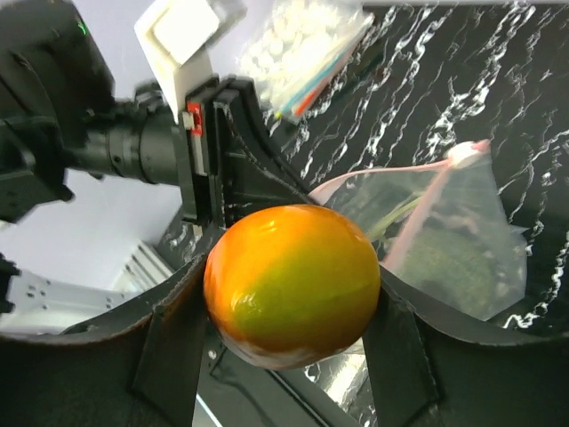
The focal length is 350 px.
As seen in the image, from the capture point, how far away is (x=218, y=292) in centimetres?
10.6

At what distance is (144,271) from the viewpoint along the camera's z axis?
0.837m

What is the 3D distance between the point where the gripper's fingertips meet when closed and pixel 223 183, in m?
0.108

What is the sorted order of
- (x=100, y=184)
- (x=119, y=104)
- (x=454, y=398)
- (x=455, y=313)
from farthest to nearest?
(x=100, y=184) → (x=119, y=104) → (x=455, y=313) → (x=454, y=398)

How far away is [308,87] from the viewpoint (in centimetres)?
72.4

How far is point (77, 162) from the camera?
24.5cm

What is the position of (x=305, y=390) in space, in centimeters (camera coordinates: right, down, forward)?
(2.7, 26.5, 53.1)

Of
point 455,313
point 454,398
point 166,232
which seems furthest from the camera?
point 166,232

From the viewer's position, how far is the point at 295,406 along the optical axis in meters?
0.528

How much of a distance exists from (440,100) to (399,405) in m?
0.598

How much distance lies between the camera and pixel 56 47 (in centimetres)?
19.3

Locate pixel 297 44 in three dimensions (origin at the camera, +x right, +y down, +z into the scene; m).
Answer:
(0.021, -0.389, 0.778)

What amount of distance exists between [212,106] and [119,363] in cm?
17.4

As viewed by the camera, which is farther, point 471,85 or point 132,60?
point 132,60

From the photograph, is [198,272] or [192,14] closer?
[198,272]

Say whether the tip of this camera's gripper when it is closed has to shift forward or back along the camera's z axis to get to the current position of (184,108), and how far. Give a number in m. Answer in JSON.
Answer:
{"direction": "forward", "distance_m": 0.058}

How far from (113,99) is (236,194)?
0.345 feet

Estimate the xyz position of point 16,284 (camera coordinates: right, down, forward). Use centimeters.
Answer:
(-33.5, 8.3, 42.5)

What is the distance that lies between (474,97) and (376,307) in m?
0.566

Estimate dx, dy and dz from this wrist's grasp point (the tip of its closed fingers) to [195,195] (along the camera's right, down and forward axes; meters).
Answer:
(-0.061, -0.034, 0.088)

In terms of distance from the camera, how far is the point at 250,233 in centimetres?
10.8

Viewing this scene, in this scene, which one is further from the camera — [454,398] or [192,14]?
[192,14]

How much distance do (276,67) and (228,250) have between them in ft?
2.543

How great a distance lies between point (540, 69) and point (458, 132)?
143 mm

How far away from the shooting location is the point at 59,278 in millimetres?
789

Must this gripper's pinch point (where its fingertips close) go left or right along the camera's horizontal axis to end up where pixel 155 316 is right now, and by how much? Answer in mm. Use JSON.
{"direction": "left", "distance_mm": 30}

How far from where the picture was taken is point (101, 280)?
2.829 ft
